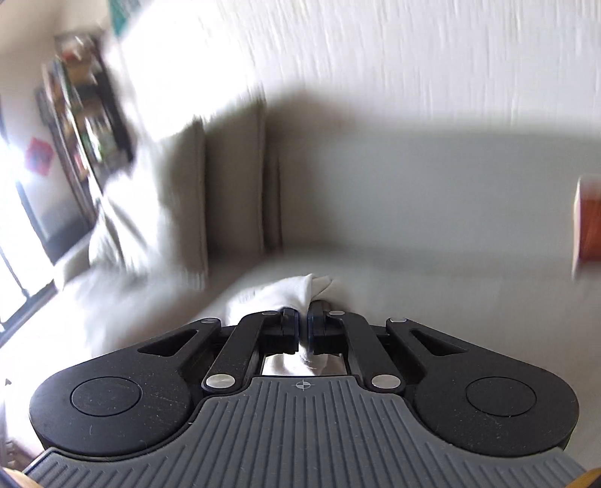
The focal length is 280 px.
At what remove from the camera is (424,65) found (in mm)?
449

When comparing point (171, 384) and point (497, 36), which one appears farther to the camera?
point (497, 36)

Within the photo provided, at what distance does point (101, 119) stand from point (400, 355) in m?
2.01

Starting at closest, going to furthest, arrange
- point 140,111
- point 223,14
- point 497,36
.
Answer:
point 497,36
point 223,14
point 140,111

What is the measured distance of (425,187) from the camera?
1.549 feet

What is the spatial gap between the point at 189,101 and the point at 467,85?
0.89 m

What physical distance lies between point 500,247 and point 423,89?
13.49 inches

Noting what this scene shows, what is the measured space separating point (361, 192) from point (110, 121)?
5.481 feet

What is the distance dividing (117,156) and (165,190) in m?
1.19

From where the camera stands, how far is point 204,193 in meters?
0.69

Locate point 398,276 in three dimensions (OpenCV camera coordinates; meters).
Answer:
(0.170, 0.060, 0.511)

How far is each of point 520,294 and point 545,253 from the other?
8.5cm

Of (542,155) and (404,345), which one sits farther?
(542,155)

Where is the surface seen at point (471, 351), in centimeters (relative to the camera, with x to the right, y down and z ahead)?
(4.6, 3.0, 6.5)

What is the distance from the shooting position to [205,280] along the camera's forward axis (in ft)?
2.20

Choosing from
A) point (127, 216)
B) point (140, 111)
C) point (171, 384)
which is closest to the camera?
point (171, 384)

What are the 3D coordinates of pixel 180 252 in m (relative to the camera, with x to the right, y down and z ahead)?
(-0.312, 0.020, 0.645)

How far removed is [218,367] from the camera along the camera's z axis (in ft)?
0.21

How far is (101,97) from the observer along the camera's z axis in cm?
130.0

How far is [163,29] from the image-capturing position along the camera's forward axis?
757 millimetres

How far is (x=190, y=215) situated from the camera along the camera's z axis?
653 millimetres

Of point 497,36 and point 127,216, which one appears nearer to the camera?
point 497,36

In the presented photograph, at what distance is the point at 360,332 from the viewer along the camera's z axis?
0.09 m
